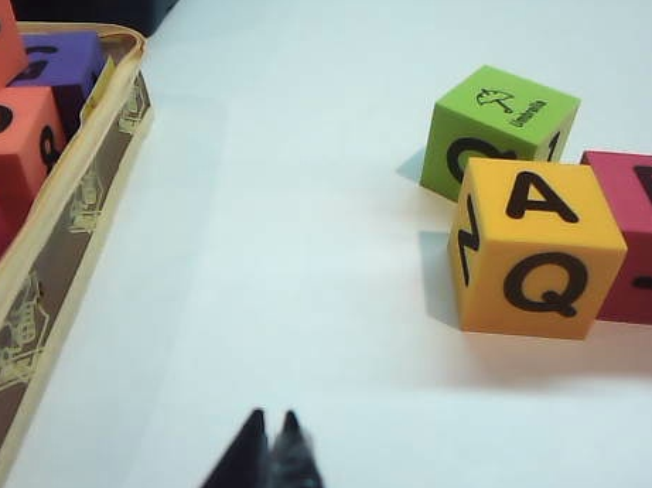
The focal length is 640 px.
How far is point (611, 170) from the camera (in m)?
0.264
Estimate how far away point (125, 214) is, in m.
0.301
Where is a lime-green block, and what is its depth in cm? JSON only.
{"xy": [499, 113], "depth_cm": 29.5}
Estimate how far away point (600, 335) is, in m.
0.260
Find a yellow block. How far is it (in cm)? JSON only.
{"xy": [538, 248], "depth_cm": 22.9}
